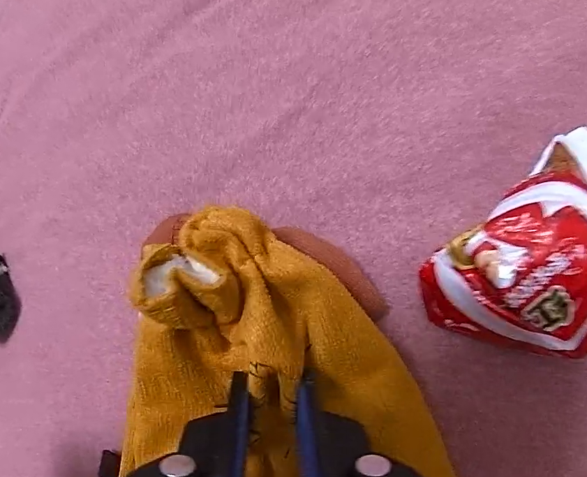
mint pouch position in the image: Not found.
which farther the surface at x=273, y=224 or the surface at x=167, y=365: surface at x=273, y=224
measured distance the surface at x=526, y=403 to the surface at x=442, y=142 (centimetres): 10.1
mustard-yellow drawstring pouch pixel: x=271, y=367
